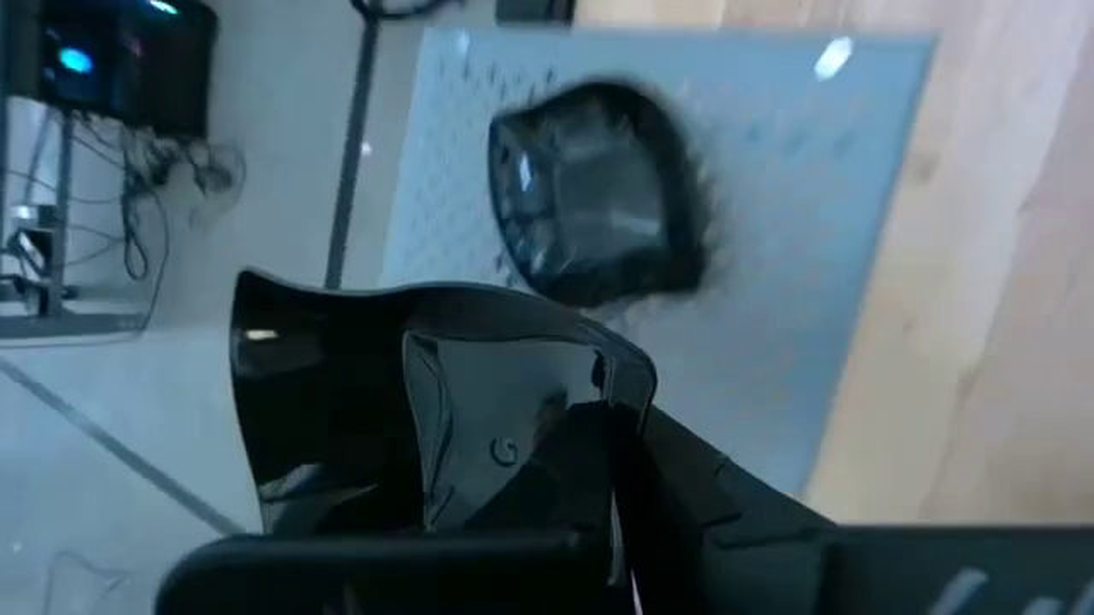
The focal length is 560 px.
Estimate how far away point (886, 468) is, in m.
0.327
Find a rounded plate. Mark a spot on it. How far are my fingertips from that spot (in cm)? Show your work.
Where the fingertips would meet: pixel (602, 409), depth ~ 11.0 cm
Rounded plate: pixel (590, 188), depth ~ 21.1 cm
Ahead = object depth - fingertip depth = 21.1 - 11.0 = 10.1 cm
Right of the fingertips ~ 0.5 cm
Down from the fingertips ~ -6.6 cm
Total distance = sqrt(ahead**2 + right**2 + down**2) = sqrt(10.1**2 + 0.5**2 + (-6.6)**2) = 12.1 cm
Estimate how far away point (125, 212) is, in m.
2.296
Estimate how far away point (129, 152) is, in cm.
217.8
